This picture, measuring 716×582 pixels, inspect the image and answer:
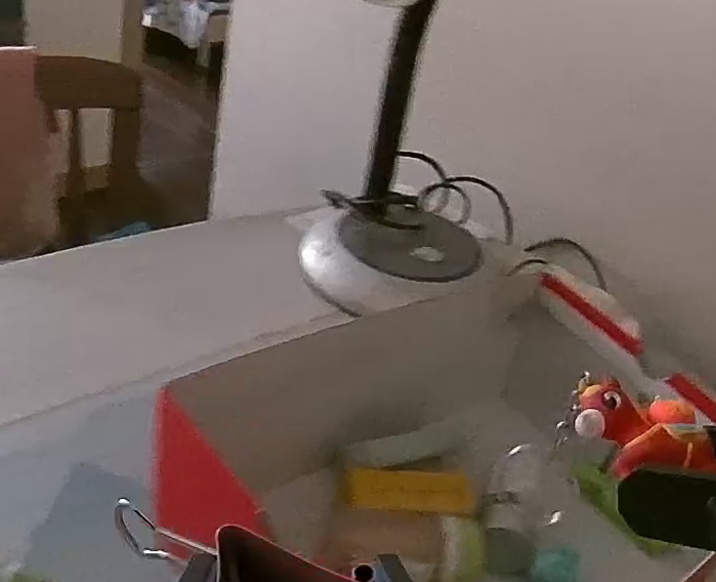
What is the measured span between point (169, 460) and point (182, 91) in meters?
2.961

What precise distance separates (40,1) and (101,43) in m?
0.241

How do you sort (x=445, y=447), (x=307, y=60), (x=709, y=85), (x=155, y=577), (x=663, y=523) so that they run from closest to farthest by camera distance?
(x=663, y=523), (x=155, y=577), (x=445, y=447), (x=709, y=85), (x=307, y=60)

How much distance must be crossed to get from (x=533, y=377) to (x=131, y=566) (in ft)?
0.935

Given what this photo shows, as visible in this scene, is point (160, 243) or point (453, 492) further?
point (160, 243)

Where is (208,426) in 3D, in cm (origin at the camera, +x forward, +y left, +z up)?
(36.0, 7.2, -6.5)

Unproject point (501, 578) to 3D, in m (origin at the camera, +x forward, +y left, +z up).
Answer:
(0.394, -0.081, -0.155)

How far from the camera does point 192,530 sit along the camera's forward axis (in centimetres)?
33.8

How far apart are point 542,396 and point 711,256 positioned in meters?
0.263

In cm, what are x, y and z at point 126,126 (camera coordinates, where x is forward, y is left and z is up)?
(100.6, 31.2, 23.1)

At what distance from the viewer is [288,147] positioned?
1076 millimetres

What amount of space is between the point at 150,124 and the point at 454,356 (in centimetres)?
250.5

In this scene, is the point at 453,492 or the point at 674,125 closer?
the point at 453,492

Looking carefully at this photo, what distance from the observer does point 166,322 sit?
540 millimetres

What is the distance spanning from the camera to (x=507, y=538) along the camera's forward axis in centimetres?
38.4

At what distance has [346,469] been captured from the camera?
0.415m

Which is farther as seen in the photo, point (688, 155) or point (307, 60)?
point (307, 60)

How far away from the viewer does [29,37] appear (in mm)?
1812

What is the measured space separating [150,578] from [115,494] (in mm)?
61

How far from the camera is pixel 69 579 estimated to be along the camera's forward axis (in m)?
0.347

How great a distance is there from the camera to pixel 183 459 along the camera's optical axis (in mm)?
323

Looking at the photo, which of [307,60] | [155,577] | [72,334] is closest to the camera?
[155,577]

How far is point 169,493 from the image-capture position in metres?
0.349
